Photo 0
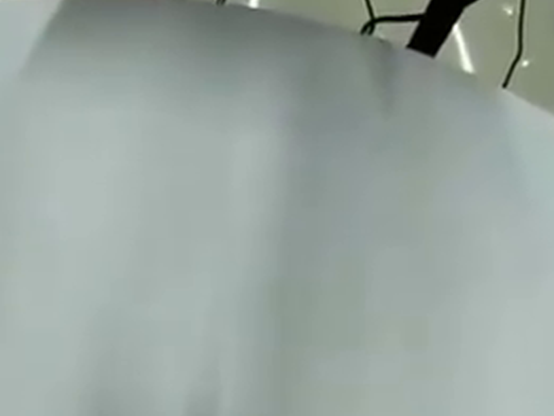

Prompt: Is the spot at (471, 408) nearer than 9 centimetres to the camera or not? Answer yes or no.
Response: No

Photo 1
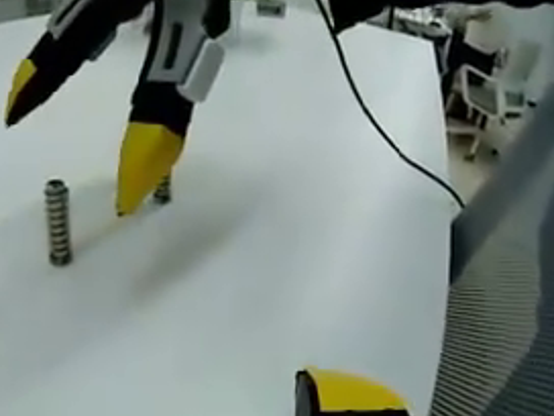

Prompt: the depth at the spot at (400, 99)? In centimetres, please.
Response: ~76.3 centimetres

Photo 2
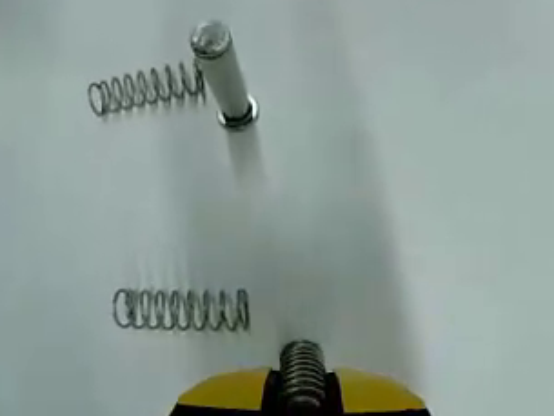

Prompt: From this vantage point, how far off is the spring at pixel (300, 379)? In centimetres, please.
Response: ~10.6 centimetres

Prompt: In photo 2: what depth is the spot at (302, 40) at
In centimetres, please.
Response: ~16.0 centimetres

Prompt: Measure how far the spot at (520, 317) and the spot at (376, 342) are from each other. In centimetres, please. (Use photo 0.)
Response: ~10.6 centimetres

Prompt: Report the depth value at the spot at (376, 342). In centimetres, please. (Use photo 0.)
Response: ~20.9 centimetres

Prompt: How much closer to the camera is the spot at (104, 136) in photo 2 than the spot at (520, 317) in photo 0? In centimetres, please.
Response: 8.2 centimetres

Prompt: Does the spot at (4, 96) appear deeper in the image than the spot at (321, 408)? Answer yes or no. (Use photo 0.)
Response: Yes

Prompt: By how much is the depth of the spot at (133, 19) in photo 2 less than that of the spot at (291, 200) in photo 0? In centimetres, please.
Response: 7.0 centimetres

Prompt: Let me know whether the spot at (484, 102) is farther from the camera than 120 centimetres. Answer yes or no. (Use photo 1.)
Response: Yes

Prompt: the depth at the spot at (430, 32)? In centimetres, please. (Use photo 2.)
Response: ~15.8 centimetres

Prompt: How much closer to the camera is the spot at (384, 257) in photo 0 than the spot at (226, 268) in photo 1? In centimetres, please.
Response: 5.6 centimetres

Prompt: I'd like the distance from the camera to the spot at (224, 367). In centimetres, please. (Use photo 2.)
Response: ~14.2 centimetres

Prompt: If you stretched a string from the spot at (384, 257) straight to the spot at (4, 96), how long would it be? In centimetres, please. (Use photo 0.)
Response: ~24.0 centimetres

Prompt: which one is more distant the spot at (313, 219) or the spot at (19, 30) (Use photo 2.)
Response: The spot at (19, 30)

